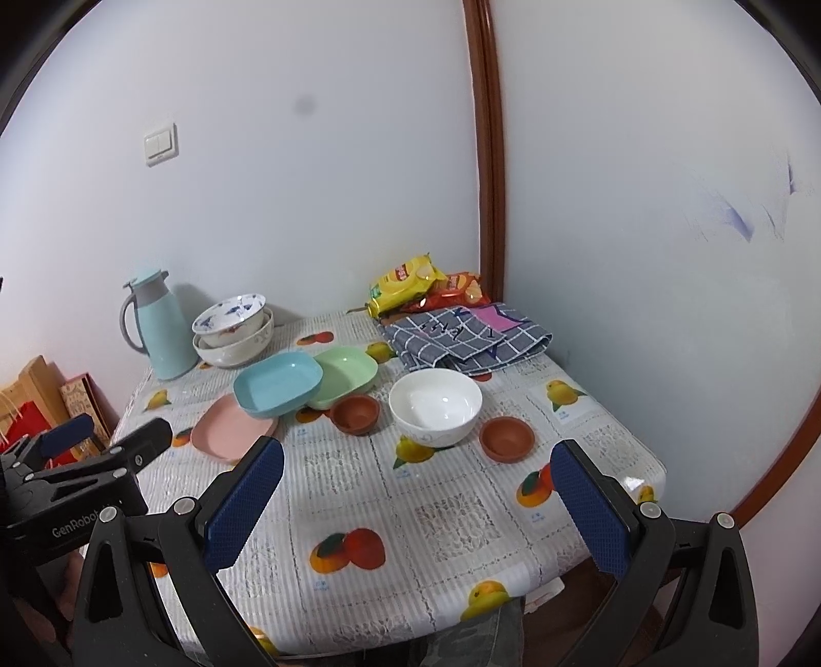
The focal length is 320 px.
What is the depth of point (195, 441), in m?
0.39
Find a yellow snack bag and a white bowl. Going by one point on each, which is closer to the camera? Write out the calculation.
Yellow snack bag: at (409, 281), depth ~ 67.4 cm
White bowl: at (434, 404), depth ~ 45.6 cm
Comparison: 45.6 < 67.4
Answer: white bowl
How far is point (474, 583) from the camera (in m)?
0.25
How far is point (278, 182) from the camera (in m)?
0.59
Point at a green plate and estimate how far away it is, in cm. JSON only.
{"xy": [349, 371], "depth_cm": 55.6}
